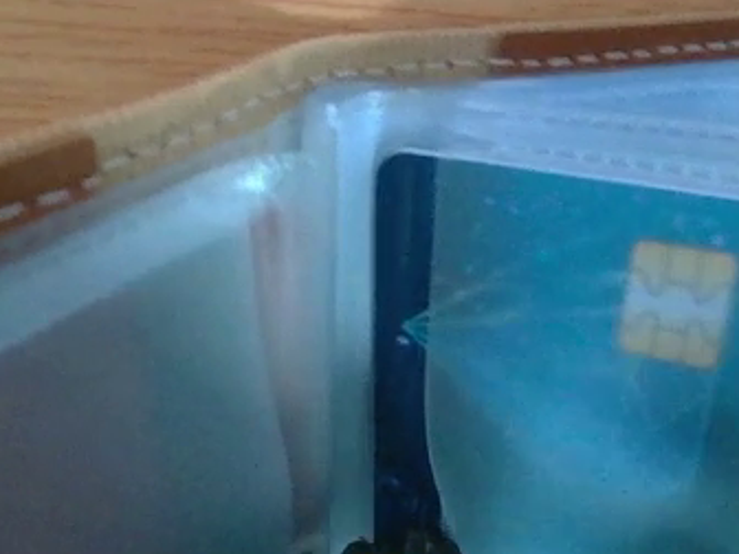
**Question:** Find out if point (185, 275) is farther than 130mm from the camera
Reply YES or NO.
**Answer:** NO

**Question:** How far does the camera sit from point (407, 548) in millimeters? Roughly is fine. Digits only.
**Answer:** 87

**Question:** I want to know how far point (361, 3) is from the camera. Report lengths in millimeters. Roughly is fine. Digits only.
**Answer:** 76

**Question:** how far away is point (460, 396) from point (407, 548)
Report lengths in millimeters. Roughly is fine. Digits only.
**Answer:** 17

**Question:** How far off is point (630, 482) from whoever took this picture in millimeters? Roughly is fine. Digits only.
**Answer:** 80

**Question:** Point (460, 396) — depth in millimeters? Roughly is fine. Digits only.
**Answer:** 82

